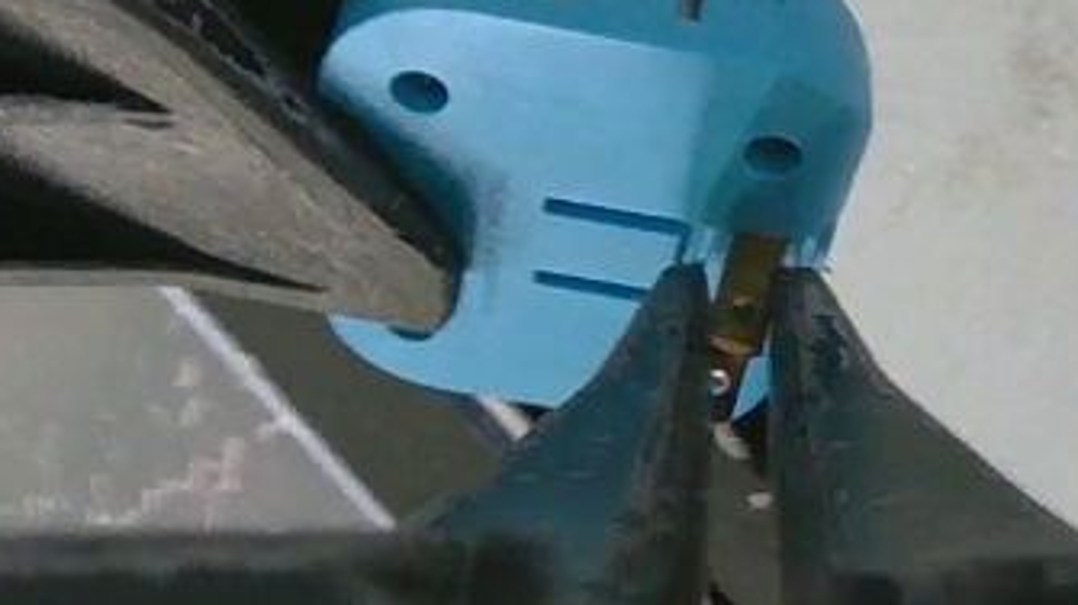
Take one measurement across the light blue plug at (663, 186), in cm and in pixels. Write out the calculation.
Actual size ≈ 4.9 cm
Edges: (371, 130), (836, 219)
Size in the image = sqrt((836 - 371)^2 + (219 - 130)^2) = 473 px
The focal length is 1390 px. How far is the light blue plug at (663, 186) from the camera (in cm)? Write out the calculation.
Distance = focal length * actual size / size in the image = 1390 * 4.9 / 473 = 14.4 cm
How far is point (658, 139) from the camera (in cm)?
13.9
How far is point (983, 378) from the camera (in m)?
0.298
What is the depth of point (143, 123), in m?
0.136
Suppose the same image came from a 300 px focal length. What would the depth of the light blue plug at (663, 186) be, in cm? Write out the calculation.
Distance = focal length * actual size / size in the image = 300 * 4.9 / 473 = 3.1 cm
